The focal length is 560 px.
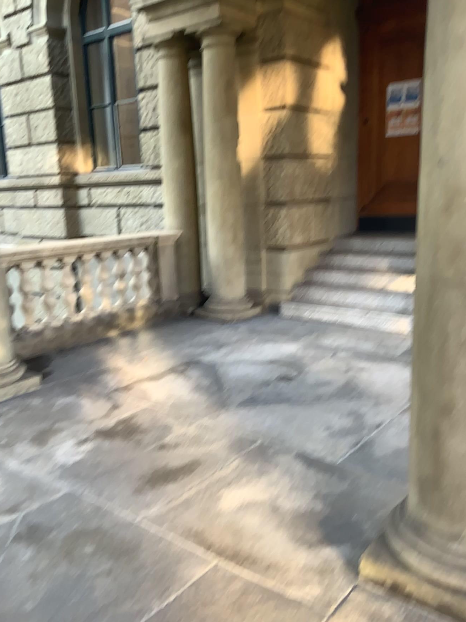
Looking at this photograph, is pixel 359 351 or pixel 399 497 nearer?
pixel 399 497

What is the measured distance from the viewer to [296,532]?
7.96ft

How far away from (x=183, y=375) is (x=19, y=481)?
5.74 feet

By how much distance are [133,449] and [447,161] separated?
2308 mm

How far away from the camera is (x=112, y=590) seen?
210cm

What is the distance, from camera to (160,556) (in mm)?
2292

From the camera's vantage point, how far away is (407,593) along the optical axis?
2021mm

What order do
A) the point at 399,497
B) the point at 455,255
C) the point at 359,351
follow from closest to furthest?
the point at 455,255
the point at 399,497
the point at 359,351

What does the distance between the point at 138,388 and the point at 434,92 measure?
10.0 ft

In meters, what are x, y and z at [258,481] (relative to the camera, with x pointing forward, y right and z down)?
(2.84, 0.13, 0.86)

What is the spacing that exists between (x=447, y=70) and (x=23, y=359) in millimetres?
4188

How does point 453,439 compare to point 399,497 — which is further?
point 399,497

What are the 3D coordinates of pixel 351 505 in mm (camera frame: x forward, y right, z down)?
(2610, 548, 897)

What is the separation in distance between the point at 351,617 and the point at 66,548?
118 cm

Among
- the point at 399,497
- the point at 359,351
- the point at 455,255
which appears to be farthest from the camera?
the point at 359,351

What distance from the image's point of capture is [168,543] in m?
2.38

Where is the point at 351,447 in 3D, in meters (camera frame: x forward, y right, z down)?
(3.18, 0.67, 0.76)

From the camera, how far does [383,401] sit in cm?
382

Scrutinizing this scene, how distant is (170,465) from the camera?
304cm

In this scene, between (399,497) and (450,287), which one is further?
(399,497)

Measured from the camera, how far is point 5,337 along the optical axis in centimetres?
425

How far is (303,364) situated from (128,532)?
7.89 ft

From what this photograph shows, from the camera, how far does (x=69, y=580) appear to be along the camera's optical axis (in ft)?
7.10
